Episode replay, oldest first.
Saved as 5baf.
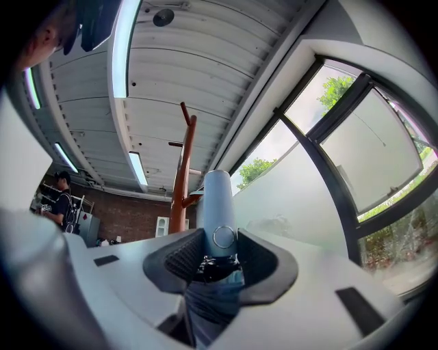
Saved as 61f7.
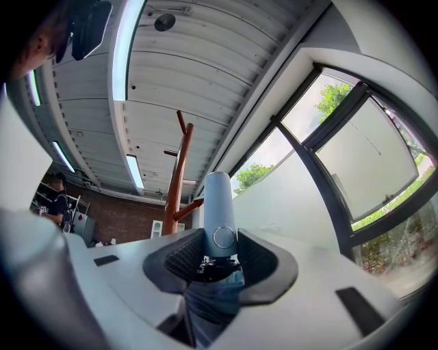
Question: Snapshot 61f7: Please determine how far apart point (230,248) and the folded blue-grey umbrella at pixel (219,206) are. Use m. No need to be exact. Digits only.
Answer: 0.04

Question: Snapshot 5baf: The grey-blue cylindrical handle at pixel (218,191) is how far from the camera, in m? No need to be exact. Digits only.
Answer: 0.11

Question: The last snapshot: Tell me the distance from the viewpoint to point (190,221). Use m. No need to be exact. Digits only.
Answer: 3.62

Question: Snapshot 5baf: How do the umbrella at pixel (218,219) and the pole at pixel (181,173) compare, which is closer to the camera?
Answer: umbrella

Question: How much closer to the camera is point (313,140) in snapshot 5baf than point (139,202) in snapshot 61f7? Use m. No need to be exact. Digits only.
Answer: 2.56

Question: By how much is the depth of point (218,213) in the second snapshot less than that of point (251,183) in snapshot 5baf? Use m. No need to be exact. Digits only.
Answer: 1.52

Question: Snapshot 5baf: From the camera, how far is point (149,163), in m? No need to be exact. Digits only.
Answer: 2.36

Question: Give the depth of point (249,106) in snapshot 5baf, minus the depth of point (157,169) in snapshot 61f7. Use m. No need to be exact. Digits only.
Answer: -1.20

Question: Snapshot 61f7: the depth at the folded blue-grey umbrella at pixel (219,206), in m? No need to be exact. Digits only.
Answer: 0.10

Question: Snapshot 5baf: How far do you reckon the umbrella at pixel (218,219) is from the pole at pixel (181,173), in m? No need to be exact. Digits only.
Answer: 0.19

